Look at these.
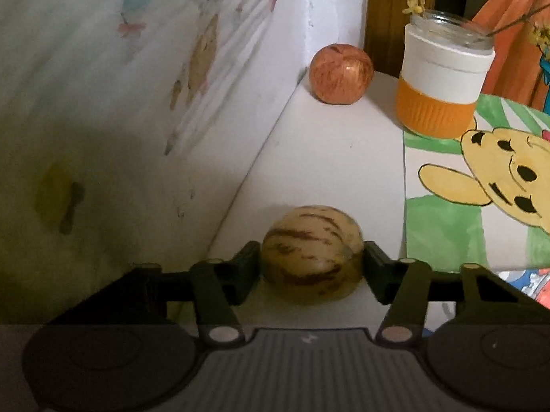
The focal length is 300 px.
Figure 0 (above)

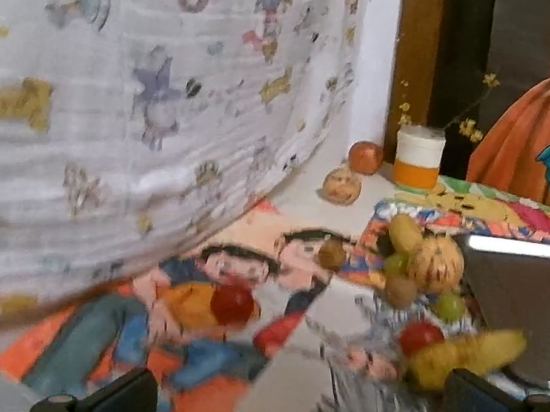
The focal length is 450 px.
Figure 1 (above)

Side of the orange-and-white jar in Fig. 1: right.
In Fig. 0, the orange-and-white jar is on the right.
